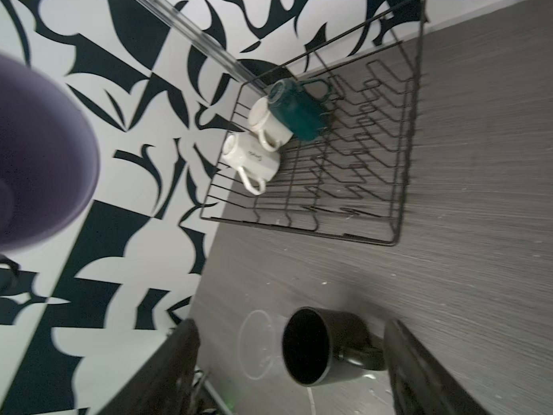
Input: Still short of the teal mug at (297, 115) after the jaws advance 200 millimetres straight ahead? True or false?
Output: True.
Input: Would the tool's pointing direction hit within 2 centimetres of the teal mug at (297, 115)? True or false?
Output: False.
